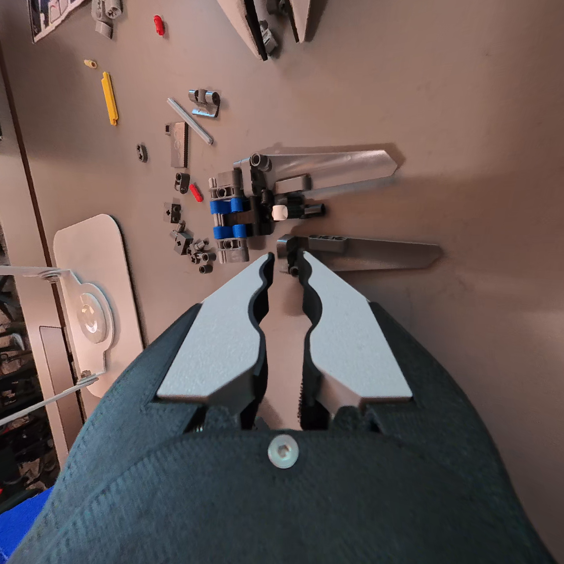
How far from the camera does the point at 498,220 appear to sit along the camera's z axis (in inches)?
4.26

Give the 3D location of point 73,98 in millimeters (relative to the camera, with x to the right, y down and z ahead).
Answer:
(-221, -194, 263)

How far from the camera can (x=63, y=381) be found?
16.13 inches

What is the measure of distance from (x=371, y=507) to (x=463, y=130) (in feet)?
0.469

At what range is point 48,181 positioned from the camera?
0.324m

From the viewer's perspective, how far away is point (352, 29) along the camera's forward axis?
12.5 cm

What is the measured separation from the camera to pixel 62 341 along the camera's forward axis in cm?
38.4

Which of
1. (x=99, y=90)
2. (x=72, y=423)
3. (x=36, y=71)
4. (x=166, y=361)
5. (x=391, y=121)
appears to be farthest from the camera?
(x=72, y=423)

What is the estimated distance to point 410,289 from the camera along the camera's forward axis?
0.131 meters

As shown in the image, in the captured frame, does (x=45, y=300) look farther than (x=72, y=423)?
No

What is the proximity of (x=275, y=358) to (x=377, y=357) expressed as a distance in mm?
121

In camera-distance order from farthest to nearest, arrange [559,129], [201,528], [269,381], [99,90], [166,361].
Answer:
1. [99,90]
2. [269,381]
3. [559,129]
4. [166,361]
5. [201,528]

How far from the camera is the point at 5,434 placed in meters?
2.818

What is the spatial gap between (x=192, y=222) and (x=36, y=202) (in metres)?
0.315

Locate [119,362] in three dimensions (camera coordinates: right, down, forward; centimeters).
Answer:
(-19.4, 9.7, 29.7)

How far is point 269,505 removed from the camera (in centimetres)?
4.2

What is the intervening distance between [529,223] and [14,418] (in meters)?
0.398

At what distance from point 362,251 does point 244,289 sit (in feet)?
0.244

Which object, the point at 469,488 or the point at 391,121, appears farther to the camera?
the point at 391,121

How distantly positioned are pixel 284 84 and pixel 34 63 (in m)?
0.351

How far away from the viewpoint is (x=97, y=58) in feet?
0.761

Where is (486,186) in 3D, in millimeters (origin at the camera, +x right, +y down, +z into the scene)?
(92, -43, 108)
